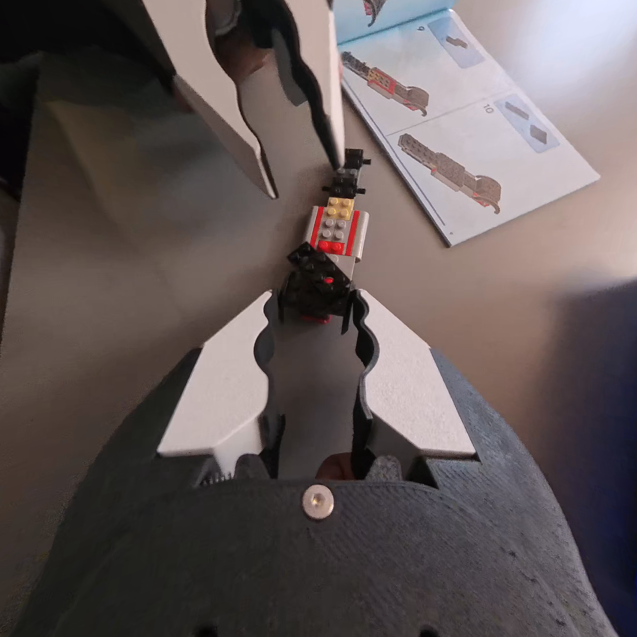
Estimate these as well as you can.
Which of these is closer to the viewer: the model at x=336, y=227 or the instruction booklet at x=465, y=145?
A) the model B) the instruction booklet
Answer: A
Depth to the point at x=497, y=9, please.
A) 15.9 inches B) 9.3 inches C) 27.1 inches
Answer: B
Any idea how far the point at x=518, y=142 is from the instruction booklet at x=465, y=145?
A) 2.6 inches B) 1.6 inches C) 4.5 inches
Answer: B
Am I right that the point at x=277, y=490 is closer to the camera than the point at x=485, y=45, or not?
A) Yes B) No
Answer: A
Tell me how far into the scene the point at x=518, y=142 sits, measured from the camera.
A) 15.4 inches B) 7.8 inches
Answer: B
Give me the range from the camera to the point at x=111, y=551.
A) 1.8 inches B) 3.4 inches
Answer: A
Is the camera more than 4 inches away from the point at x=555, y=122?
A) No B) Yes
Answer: B
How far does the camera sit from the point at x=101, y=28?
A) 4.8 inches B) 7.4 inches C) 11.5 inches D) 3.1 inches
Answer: B
